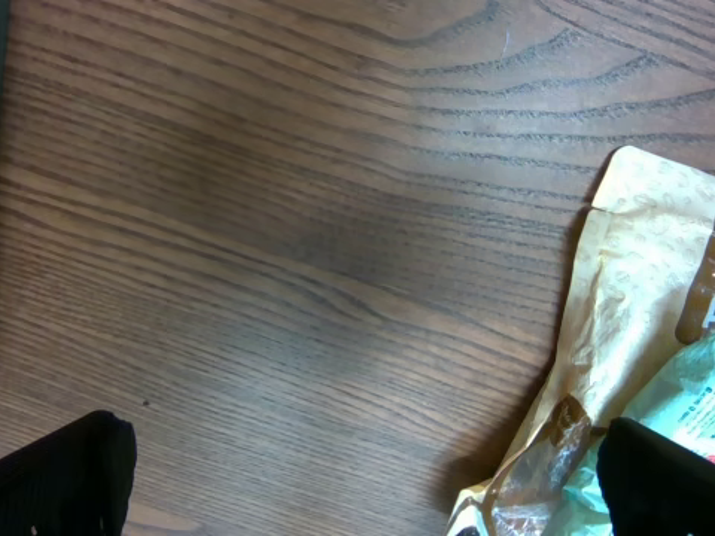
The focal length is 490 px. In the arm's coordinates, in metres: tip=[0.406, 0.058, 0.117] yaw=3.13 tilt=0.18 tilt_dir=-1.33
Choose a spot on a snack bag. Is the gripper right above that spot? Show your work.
Snack bag: pixel (696, 259)
Where the gripper would land: (370, 268)
Error right in the picture ≈ 0.128 m
Error up in the picture ≈ 0.011 m
Picture right, in the arm's axes = (cos(yaw), sin(yaw)) = (cos(3.13), sin(3.13)) = (-1.000, 0.012)
Picture up, in the arm's axes = (-sin(yaw), cos(yaw)) = (-0.012, -1.000)
Move = error right · picture right + error up · picture up = 0.128 · (-1.000, 0.012) + 0.011 · (-0.012, -1.000) = (-0.128, -0.009) m
New position = tip + move = (0.406, 0.058) + (-0.128, -0.009) = (0.278, 0.049) m
Distance to move = √((-0.128)² + (-0.009)²) = 0.128 m
Lined up (within 0.02 m)? 0.128 ≥ 0.02, so no
